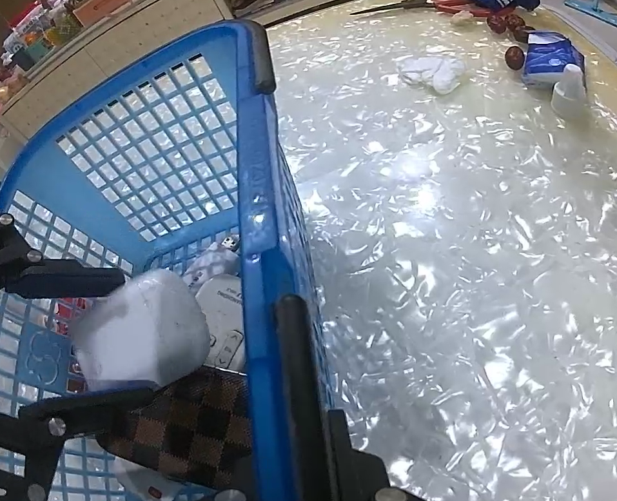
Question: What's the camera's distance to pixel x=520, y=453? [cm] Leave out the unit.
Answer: 15.0

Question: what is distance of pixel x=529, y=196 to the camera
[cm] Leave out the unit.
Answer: 22.2

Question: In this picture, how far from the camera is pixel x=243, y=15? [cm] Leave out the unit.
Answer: 145.1

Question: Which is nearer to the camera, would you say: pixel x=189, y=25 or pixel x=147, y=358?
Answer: pixel x=147, y=358

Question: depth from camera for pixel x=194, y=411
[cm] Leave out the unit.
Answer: 17.4

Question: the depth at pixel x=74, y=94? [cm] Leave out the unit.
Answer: 148.5

